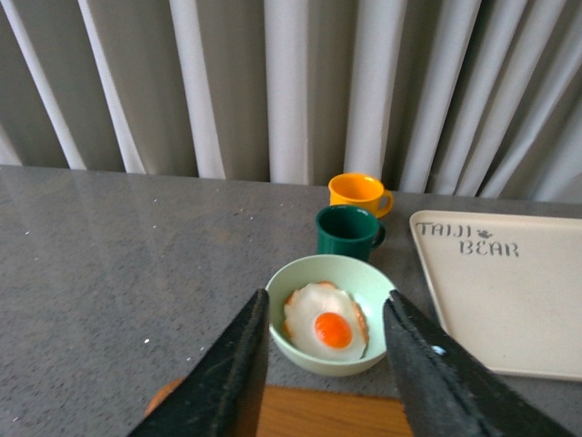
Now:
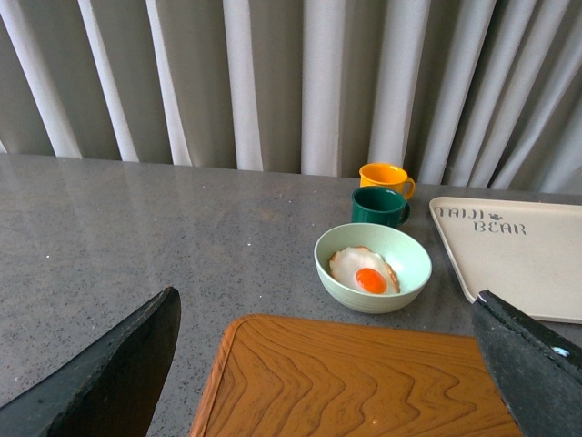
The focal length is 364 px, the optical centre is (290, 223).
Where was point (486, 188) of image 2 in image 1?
[475, 196]
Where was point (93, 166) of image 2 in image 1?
[32, 175]
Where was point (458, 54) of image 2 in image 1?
[443, 46]
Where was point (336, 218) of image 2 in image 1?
[303, 238]
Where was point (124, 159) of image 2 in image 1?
[70, 166]
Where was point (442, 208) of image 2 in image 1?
[424, 224]
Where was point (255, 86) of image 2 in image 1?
[209, 85]
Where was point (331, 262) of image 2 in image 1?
[286, 307]
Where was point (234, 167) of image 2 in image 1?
[194, 175]
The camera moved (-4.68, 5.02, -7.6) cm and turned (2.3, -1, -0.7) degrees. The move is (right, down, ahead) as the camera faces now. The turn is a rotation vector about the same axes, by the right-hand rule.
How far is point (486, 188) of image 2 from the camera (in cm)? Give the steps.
Match in image 1: (475, 196)
Lens distortion: small
Without the rotation = (475, 196) rotated by (-2.3, 1, 0.7) degrees = (483, 213)
Shift in y = 213 - 188 = 25 px
Pixels from centre = 213 - 223 = -10 px
Depth = (focal length * move down - pixels from centre * move ahead) / shift = (364 * 5.02 - (-10) * (-7.6)) / 25 = (1827.28 - 76) / 25 = 1751.28 / 25 = 70.1 cm
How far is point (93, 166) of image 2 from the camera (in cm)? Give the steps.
Match in image 1: (32, 175)
Lens distortion: small
Without the rotation = (32, 175) rotated by (-2.3, 1, 0.7) degrees = (43, 187)
Shift in x = 43 - 93 = -50 px
Pixels from centre = 43 - 290 = -247 px
Depth = (focal length * move right - pixels from centre * move ahead) / shift = (364 * (-4.68) - (-247) * (-7.6)) / (-50) = (-1703.52 - 1877.2) / (-50) = -3580.72 / (-50) = 71.6 cm
